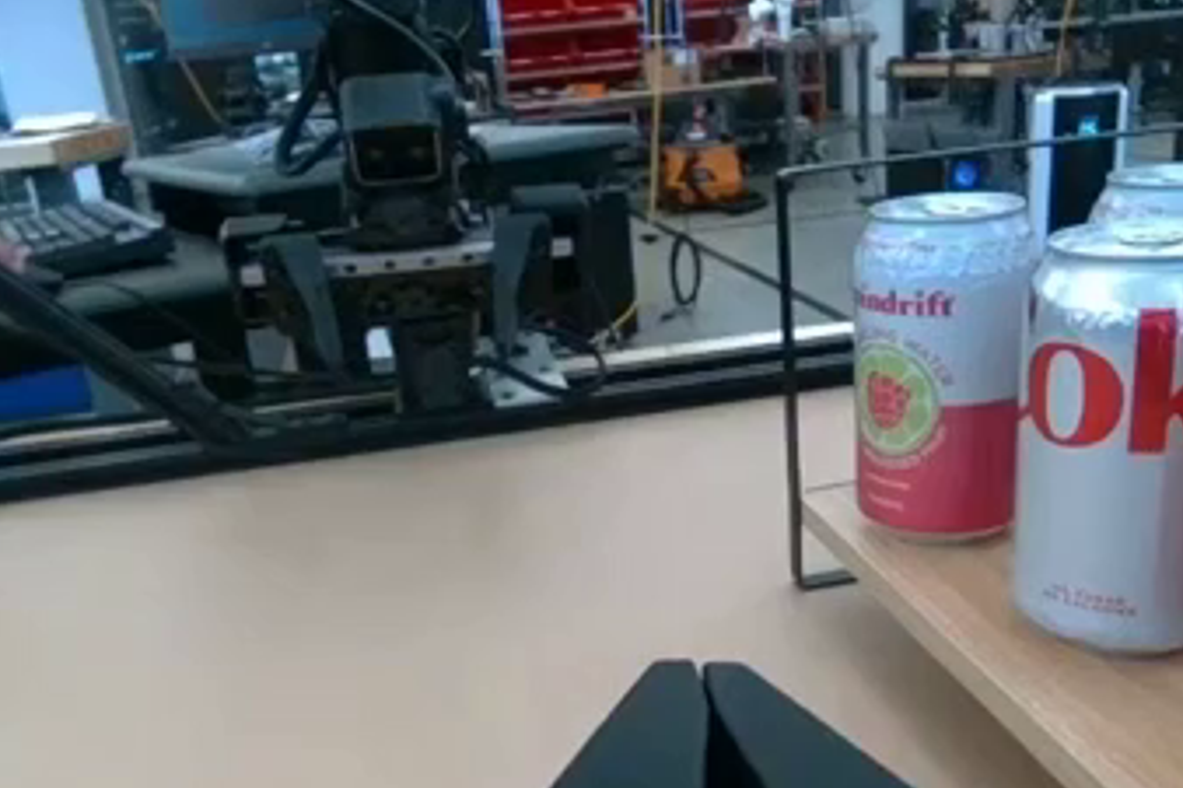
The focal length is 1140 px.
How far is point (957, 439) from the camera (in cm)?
41.2
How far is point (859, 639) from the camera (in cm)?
46.0
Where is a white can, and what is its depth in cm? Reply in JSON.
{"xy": [1153, 306], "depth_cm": 30.0}
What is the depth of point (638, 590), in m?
0.52
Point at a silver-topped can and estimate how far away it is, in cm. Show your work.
Location: (950, 250)
Edges: (946, 194), (946, 537)
Size in the image = 537 - 194 = 343 px
Real size ≈ 12.5 cm
Distance = focal length · real size / size in the image = 1140 · 12.5 / 343 = 41.5 cm
